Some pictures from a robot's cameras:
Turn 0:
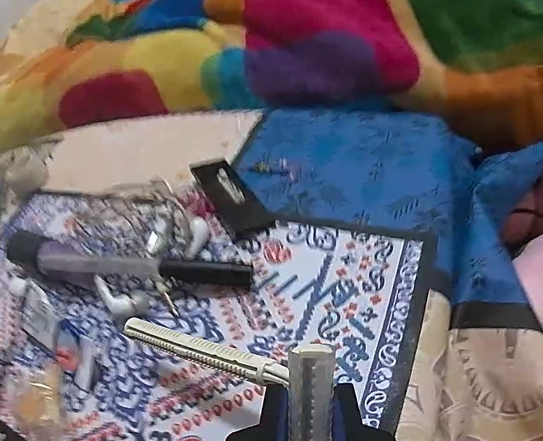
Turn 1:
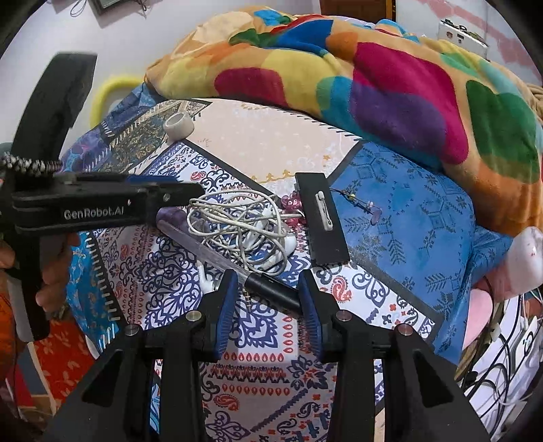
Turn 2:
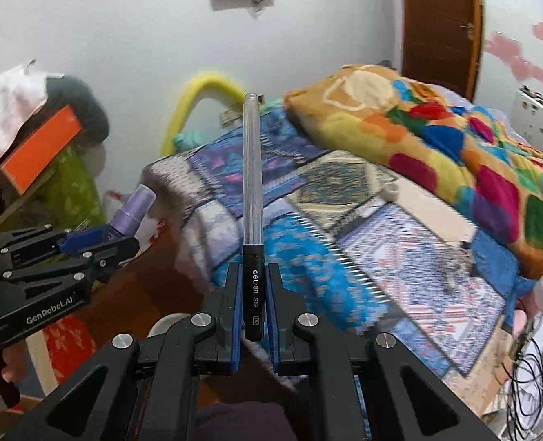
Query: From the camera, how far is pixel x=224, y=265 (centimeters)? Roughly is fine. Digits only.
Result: 45
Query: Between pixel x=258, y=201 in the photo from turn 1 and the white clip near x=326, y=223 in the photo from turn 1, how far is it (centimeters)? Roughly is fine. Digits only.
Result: 5
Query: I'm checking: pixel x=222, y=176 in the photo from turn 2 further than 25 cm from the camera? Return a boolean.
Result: True
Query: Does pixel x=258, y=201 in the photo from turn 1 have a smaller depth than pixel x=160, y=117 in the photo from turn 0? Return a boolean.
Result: True
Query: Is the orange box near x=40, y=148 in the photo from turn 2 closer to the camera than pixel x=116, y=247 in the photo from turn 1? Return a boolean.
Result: False
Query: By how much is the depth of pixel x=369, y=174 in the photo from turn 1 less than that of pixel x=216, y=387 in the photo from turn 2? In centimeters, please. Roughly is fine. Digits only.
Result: 48
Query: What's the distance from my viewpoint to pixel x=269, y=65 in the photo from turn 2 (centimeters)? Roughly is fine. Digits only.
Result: 132
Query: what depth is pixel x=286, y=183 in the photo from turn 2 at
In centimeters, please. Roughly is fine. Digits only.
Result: 54
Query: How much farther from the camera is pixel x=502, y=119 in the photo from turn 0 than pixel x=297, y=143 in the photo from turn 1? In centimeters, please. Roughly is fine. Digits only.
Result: 11
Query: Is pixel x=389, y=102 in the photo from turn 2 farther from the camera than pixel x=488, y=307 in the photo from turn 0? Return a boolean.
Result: True
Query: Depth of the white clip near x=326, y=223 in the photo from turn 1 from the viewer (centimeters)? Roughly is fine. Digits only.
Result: 14
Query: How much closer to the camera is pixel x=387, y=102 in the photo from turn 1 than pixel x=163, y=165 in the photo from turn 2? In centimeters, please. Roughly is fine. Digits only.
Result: 41
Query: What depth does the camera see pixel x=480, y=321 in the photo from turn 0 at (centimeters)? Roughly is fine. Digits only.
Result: 19
